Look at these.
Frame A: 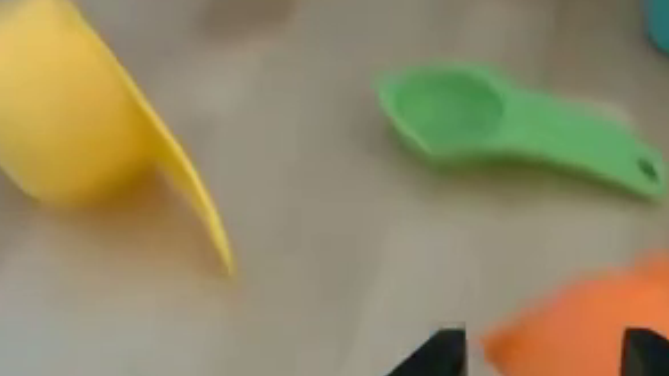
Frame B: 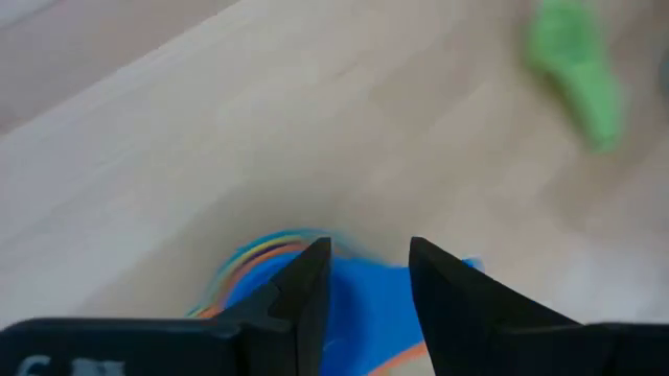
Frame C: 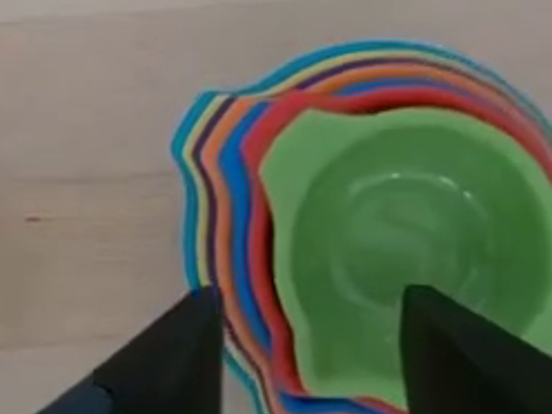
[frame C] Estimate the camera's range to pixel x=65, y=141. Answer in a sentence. Looking through the camera, pixel x=65, y=141 is about 8.1 in away.
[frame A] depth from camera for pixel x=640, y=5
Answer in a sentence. Measured from the camera, pixel x=640, y=5 is 16.2 in away.
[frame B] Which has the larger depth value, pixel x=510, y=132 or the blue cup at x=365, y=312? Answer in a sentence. Ranking pixel x=510, y=132 and the blue cup at x=365, y=312 by depth, the farther comes out as pixel x=510, y=132.
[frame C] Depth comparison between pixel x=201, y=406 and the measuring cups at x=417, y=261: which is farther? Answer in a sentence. Of pixel x=201, y=406 and the measuring cups at x=417, y=261, the one with the larger depth is the measuring cups at x=417, y=261.
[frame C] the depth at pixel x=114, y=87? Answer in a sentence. Seen from the camera, pixel x=114, y=87 lies at a depth of 8.1 in.
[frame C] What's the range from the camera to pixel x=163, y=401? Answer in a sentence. The distance between the lens and pixel x=163, y=401 is 2.7 in.
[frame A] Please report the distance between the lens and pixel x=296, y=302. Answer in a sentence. The distance from the camera to pixel x=296, y=302 comes out to 11.2 in.
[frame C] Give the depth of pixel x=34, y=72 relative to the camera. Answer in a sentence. Measured from the camera, pixel x=34, y=72 is 8.1 in away.
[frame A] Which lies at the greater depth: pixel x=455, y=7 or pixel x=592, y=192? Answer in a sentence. Comparing pixel x=592, y=192 and pixel x=455, y=7, the more distant object is pixel x=455, y=7.
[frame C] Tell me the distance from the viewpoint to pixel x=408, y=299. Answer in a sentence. From the look of it, pixel x=408, y=299 is 4.1 in from the camera.
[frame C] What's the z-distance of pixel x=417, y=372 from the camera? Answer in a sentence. The depth at pixel x=417, y=372 is 3.9 in.
